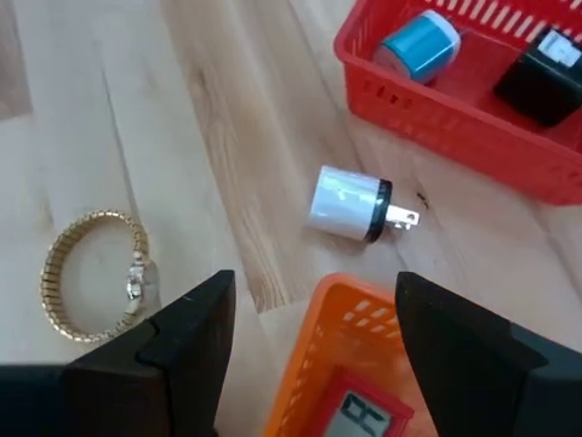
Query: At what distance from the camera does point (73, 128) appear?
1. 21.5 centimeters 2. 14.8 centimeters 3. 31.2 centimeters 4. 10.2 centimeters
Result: 1
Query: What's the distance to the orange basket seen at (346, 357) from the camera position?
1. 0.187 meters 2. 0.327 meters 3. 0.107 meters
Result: 1
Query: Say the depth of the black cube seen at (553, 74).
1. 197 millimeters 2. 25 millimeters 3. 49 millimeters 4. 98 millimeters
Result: 1
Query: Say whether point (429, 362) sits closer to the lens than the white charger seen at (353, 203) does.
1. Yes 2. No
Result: 1
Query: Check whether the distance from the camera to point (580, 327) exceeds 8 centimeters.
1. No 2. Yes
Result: 2
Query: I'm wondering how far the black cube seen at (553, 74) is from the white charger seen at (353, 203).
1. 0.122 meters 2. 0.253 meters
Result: 1
